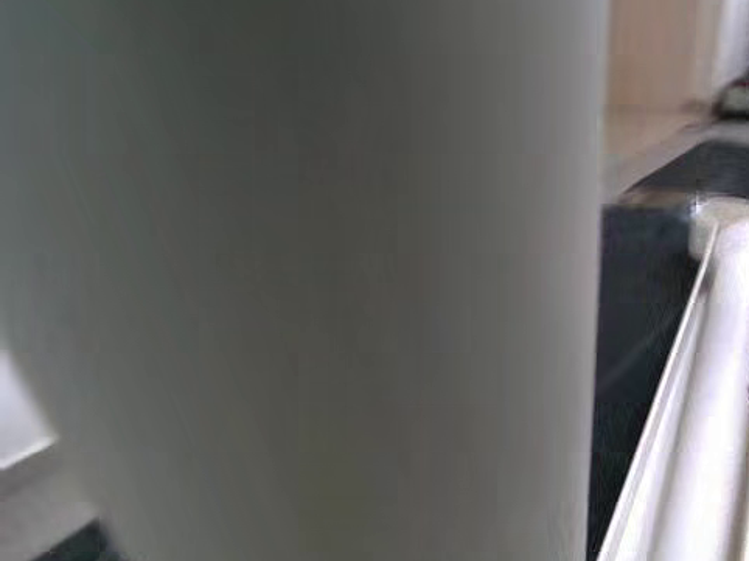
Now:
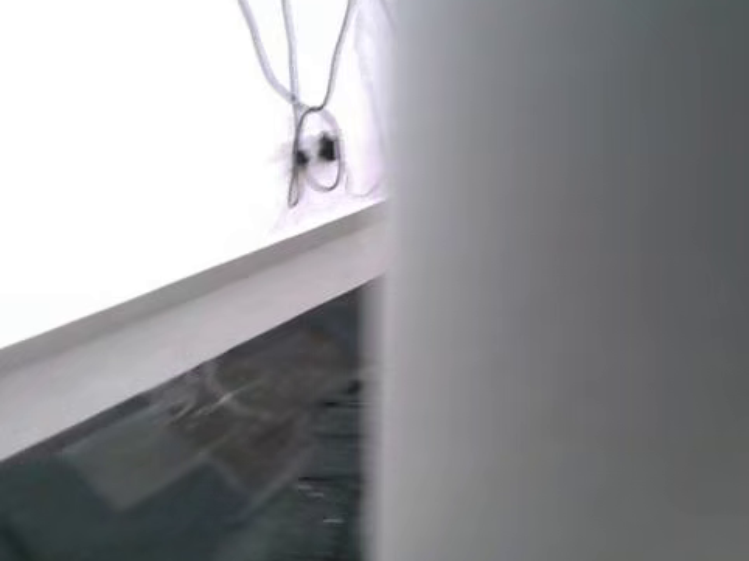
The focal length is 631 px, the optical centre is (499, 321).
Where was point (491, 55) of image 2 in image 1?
out of view
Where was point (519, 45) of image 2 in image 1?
out of view
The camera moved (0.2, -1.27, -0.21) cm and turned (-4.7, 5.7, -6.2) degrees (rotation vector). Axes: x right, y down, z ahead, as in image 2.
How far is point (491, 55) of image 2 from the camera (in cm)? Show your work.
Same point in image 1: out of view, so can't triangulate
Depth ≈ 4.5 cm
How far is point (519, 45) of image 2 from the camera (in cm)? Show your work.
Same point in image 1: out of view, so can't triangulate
Depth ≈ 4.5 cm
